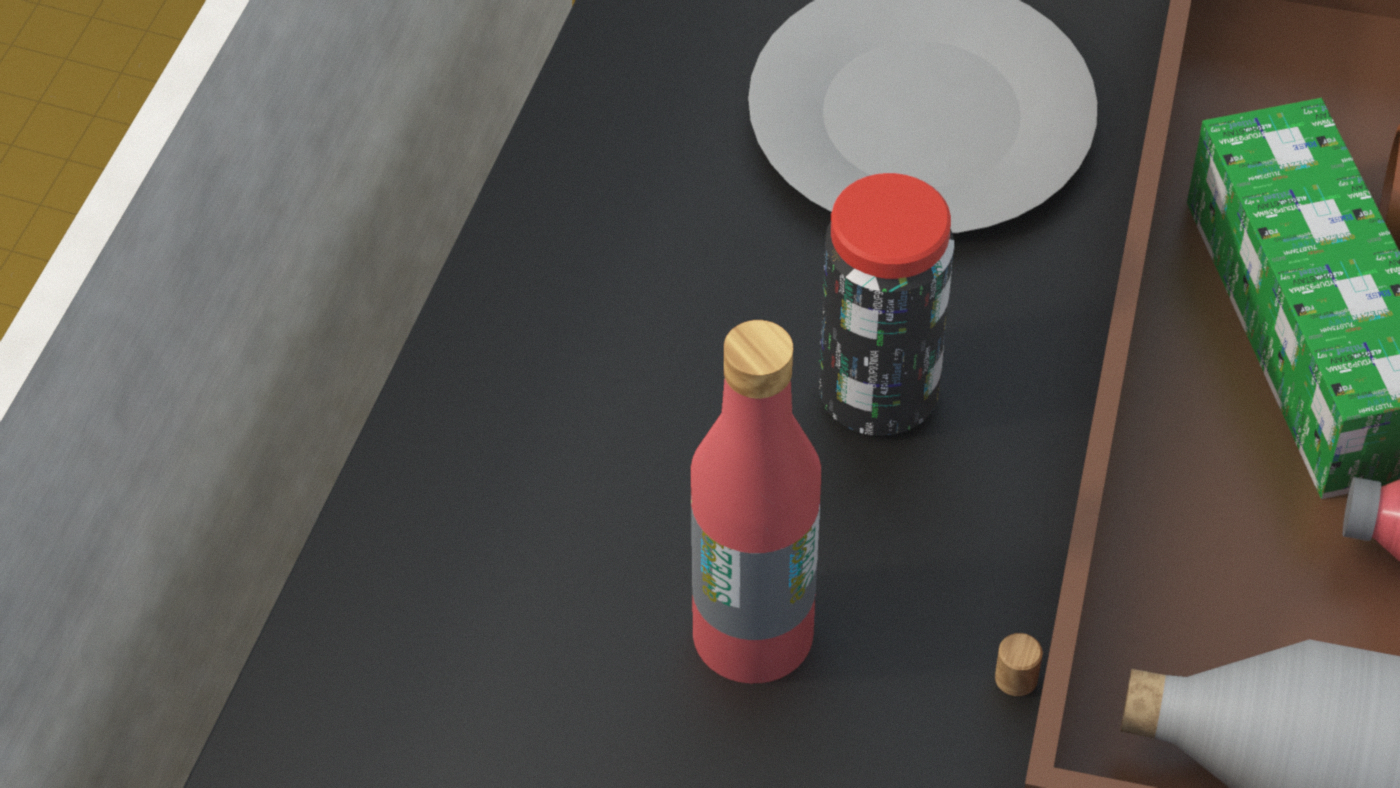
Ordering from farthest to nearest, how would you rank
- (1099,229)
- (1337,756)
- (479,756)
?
(1099,229) > (479,756) > (1337,756)

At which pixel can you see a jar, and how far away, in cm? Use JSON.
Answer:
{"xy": [885, 303], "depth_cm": 143.9}

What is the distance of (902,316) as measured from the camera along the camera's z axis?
144.8 centimetres

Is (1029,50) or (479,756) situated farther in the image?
(1029,50)

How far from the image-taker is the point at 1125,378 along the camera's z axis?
155.2 centimetres

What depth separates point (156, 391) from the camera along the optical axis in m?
1.47

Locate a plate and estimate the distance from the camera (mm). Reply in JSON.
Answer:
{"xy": [925, 102], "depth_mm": 1669}

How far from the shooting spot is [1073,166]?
162.6cm

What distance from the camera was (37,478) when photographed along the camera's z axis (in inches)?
53.46

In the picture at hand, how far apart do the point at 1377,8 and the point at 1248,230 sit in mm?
246

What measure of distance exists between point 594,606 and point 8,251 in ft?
3.82

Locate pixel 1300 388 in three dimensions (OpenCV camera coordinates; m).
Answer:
(0.307, -0.003, 1.502)

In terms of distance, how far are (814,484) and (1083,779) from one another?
0.18 m

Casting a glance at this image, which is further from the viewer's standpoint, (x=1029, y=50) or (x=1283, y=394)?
(x=1029, y=50)

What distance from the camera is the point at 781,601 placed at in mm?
1390

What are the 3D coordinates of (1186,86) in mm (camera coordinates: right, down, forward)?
(278, -175, 1677)

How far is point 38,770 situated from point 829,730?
390mm

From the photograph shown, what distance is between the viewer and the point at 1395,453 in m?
1.49

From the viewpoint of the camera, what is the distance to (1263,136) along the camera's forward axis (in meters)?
1.56
